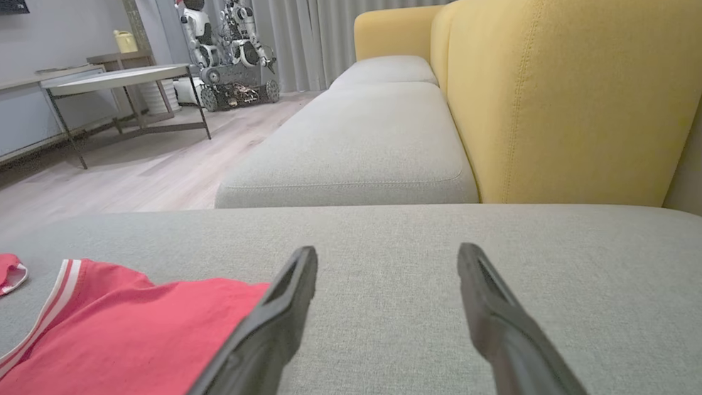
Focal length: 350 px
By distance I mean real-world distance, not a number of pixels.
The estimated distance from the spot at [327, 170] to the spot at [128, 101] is 266.6 cm.
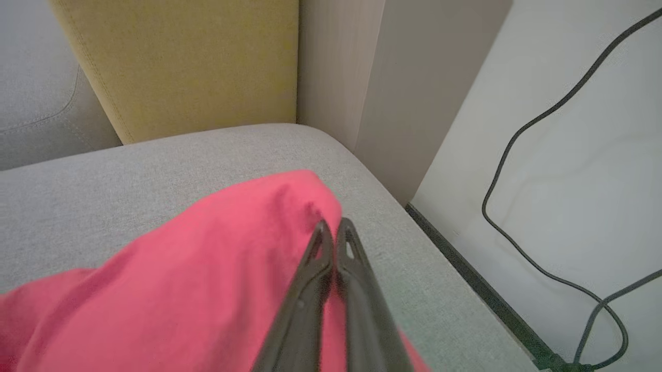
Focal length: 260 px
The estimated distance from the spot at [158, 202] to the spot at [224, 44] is 25.1 cm.
